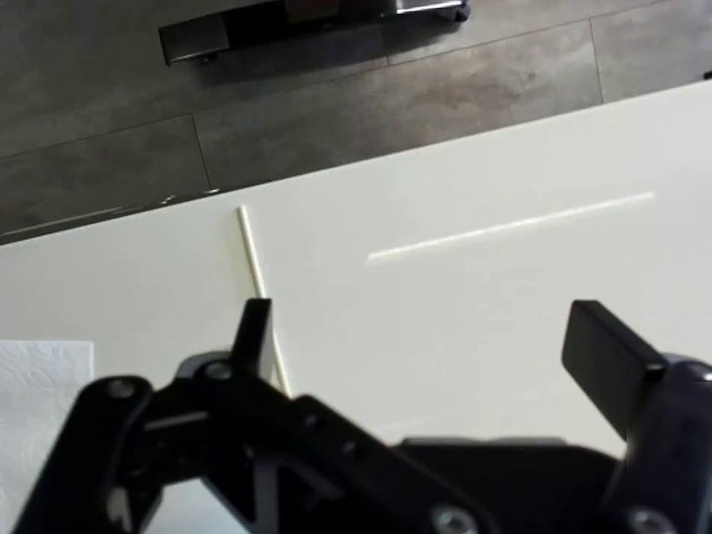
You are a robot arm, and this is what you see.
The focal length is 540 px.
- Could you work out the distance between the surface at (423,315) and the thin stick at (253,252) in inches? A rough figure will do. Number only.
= 6
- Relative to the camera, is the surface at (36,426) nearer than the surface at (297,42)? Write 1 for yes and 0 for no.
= 1
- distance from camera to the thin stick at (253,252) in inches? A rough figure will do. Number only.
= 16
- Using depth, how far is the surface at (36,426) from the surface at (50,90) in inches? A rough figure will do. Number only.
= 43
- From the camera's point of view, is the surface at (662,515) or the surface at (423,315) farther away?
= surface at (423,315)
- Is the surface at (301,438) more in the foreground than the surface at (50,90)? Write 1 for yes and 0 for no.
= 1
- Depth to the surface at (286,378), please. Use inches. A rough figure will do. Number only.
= 17
